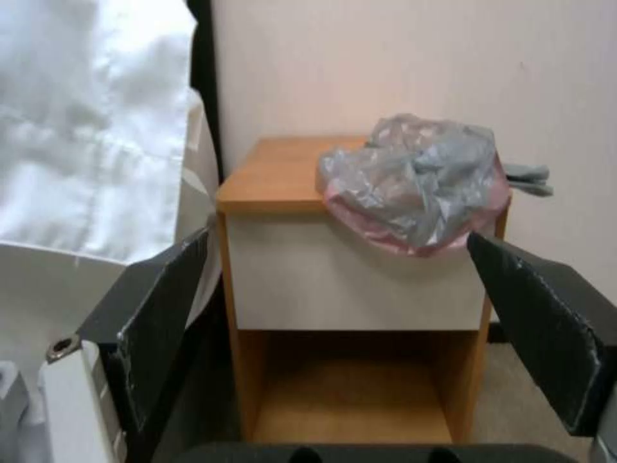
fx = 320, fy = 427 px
(1) distance camera the spot at (407, 344)
Roughly is fine. Spell it out.
Solution: seventy-five centimetres
(2) distance camera the spot at (129, 129)
Roughly is fine. Spell it out.
Solution: sixteen centimetres
(3) distance camera the spot at (475, 36)
Roughly is fine. Spell it out.
Solution: sixty-five centimetres
(4) distance camera the spot at (560, 240)
Roughly is fine. Spell it out.
Solution: seventy-six centimetres
